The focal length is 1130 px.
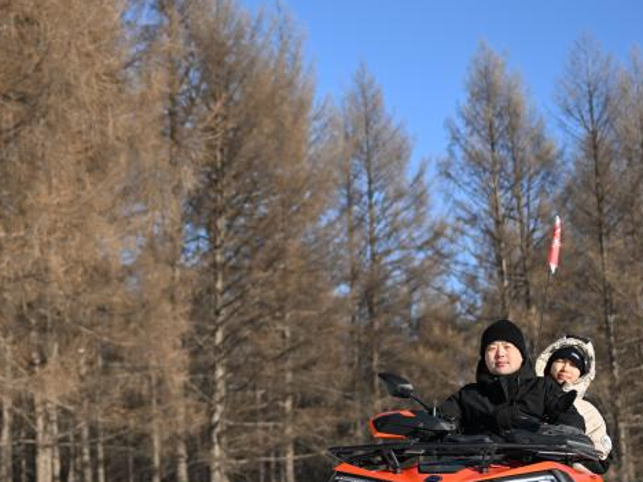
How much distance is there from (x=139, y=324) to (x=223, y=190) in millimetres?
5478

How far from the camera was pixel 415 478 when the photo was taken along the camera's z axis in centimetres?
547

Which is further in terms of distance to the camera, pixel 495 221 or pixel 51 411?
pixel 495 221

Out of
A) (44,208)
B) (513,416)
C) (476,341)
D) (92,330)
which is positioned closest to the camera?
(513,416)

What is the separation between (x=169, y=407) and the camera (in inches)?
930

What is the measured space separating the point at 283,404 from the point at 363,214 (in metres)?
5.90

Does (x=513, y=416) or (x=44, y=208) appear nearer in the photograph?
(x=513, y=416)

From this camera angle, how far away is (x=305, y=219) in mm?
27031

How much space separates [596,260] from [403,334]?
23.6 ft

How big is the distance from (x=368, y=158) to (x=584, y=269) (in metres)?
7.66

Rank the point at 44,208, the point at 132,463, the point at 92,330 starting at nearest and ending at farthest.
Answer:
the point at 44,208 < the point at 92,330 < the point at 132,463

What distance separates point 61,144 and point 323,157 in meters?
12.8

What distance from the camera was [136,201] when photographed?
21189mm

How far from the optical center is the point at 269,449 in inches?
1242

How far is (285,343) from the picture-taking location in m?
28.7

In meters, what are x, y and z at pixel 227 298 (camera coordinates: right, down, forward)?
(-2.32, 1.42, 27.76)

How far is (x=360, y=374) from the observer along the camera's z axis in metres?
31.5

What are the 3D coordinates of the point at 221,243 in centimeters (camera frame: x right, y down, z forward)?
(-231, 7, 2626)

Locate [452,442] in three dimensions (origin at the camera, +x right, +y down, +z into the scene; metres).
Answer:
(0.66, 1.02, 5.70)

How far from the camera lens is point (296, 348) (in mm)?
27623

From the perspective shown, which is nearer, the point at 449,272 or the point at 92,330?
the point at 92,330

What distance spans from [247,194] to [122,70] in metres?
6.22

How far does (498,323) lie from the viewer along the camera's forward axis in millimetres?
6661
